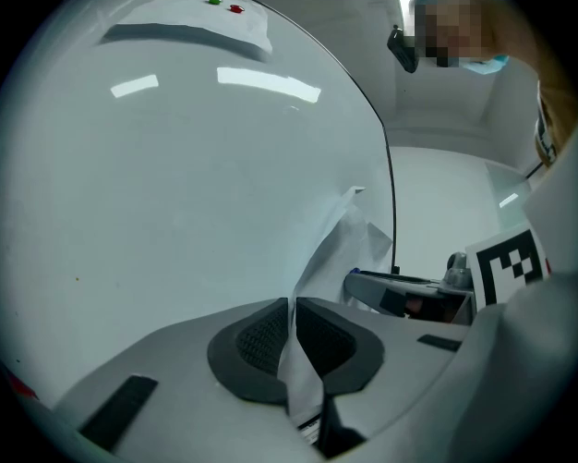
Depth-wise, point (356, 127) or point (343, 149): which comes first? Point (343, 149) is closer to the camera.
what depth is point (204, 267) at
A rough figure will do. About 7 cm.
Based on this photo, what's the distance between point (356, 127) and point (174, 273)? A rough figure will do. 35 cm or so.
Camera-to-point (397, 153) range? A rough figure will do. It's about 119 cm away.
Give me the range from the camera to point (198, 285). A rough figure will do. Around 7 cm.
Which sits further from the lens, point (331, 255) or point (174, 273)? Point (331, 255) is the more distant one.
